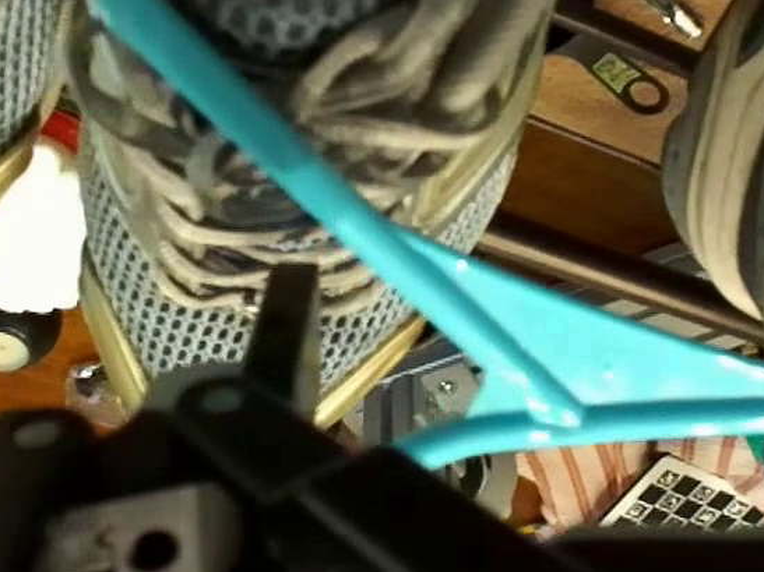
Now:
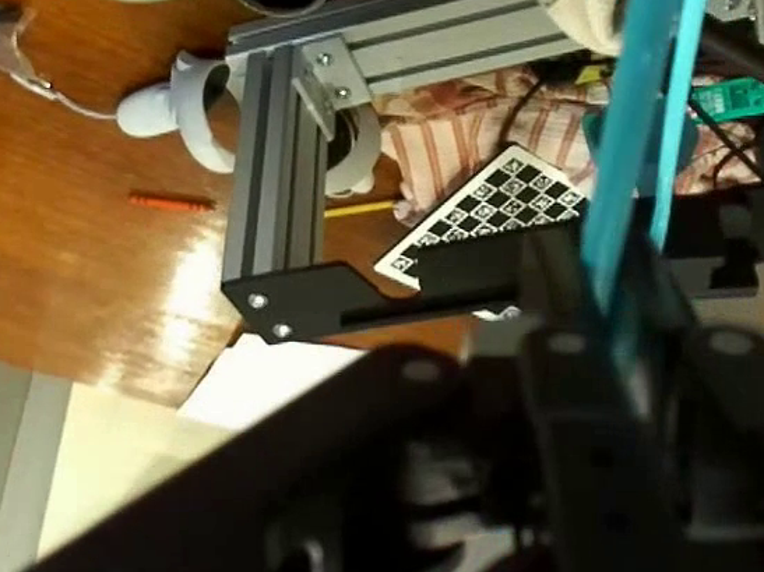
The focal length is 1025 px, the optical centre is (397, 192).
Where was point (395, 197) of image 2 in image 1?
[537, 521]
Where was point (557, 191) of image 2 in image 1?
[722, 502]
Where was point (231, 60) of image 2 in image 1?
hidden
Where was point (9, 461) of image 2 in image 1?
out of view
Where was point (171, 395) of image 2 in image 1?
out of view
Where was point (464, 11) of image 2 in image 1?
hidden
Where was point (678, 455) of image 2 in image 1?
on the gripper
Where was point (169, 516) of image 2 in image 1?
on the gripper
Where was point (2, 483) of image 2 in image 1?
out of view
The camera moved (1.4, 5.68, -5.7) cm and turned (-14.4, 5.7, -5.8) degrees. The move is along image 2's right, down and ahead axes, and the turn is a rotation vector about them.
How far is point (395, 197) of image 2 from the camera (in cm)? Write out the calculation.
In image 1: (537, 521)
Lens distortion: small
Corrected for the turn = (537, 521) rotated by (14.4, -5.7, 5.8) degrees = (410, 258)
Disparity in y = 258 − 197 = 61 px
Pixels from centre = 258 − 192 = 66 px
Depth = (focal length × move down − pixels from centre × move ahead) ÷ disparity = (1025 × 5.68 − 66 × (-5.7)) ÷ 61 = (5822 − (-376.2)) ÷ 61 = 6198.2 ÷ 61 = 101.6 cm
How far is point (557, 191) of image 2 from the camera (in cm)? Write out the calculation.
In image 1: (722, 502)
Lens distortion: small
Corrected for the turn = (722, 502) rotated by (14.4, -5.7, 5.8) degrees = (583, 255)
Disparity in y = 255 − 191 = 64 px
Pixels from centre = 255 − 192 = 63 px
Depth = (focal length × move down − pixels from centre × move ahead) ÷ disparity = (1025 × 5.68 − 63 × (-5.7)) ÷ 64 = (5822 − (-359.1)) ÷ 64 = 6181.1 ÷ 64 = 96.6 cm
